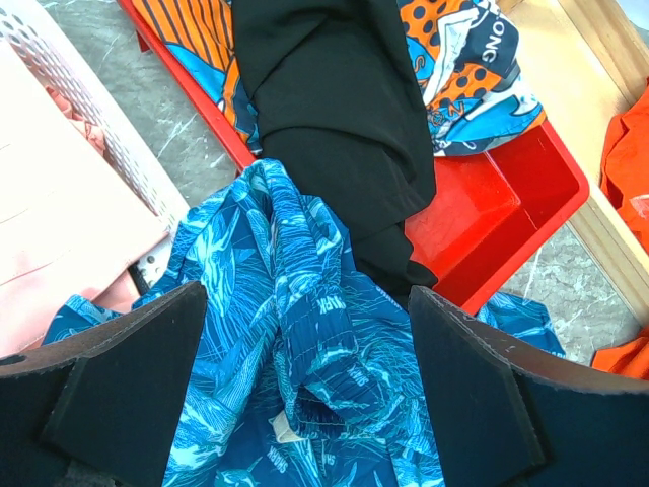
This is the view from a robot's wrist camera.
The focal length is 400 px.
If the gripper wants to steer clear of the basket seen at (34,36), which way should it move laterally?

right

The black garment seen at (328,76) is fixed in place; which horizontal direction should the basket seen at (34,36) be shifted to reach it?

right

Going by the image alone, is the basket seen at (34,36) on the right or the left of the printed cloth seen at (462,43)?

left

